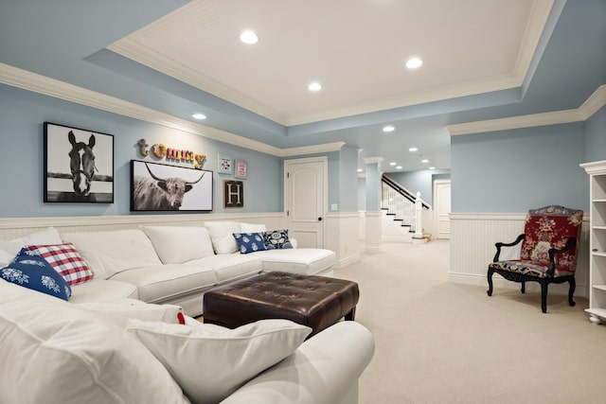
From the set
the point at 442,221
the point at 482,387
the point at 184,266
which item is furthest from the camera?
the point at 442,221

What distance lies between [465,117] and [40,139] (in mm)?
4695

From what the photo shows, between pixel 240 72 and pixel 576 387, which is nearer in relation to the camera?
pixel 576 387

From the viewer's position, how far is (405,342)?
248 cm

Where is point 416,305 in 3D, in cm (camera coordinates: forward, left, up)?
(341, -125, -114)

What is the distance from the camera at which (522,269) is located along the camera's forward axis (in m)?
3.37

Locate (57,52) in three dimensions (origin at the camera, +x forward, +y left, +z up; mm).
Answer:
(2348, 1871, 1139)

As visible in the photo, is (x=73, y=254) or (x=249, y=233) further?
(x=249, y=233)

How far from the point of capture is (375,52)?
115 inches

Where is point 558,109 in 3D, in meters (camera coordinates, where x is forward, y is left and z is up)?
(3.71, -3.08, 1.12)

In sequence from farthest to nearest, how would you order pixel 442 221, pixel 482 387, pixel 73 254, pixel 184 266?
pixel 442 221 > pixel 184 266 > pixel 73 254 > pixel 482 387

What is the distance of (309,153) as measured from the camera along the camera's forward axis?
5832 mm

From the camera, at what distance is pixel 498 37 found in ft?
8.80

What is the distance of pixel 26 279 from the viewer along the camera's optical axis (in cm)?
172

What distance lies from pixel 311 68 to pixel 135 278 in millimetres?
2617

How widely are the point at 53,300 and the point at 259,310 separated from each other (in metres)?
1.57

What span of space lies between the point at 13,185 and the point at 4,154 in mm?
270

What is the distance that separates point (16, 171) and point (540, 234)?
18.2 feet

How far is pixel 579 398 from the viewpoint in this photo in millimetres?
1764

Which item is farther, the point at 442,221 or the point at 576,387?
the point at 442,221

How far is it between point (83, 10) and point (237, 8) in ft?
3.21

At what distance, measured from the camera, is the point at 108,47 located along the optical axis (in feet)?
8.69

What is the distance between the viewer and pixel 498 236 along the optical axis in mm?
4254
